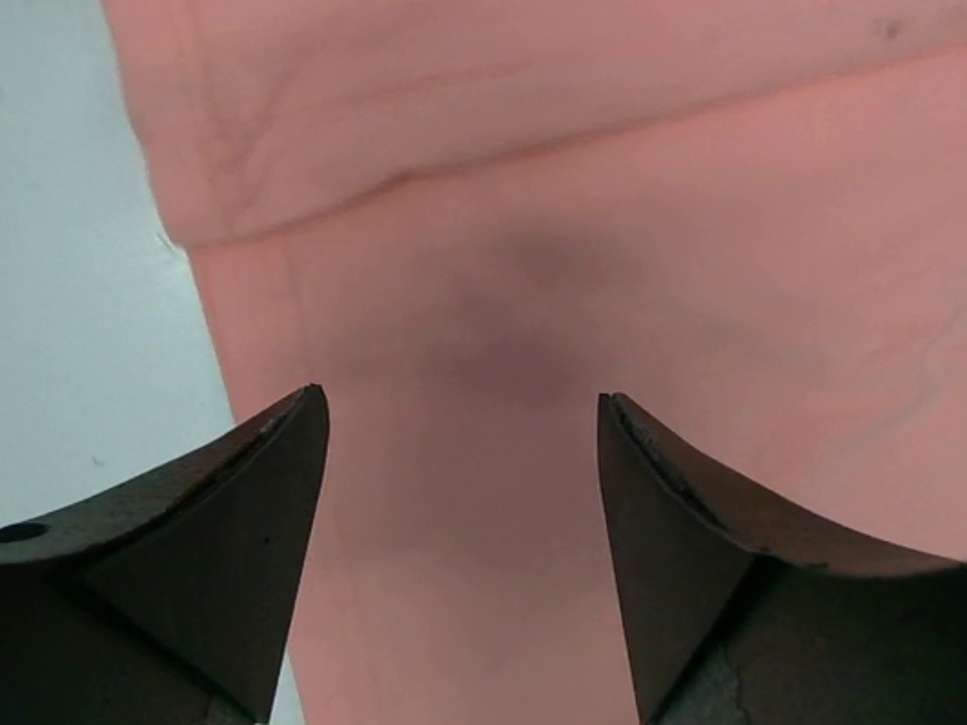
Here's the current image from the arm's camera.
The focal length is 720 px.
the cloth @ <508, 150> left-right offset (millimetres) ... 11 right
distance from camera to the cloth @ <508, 150> (millimetres) ... 220
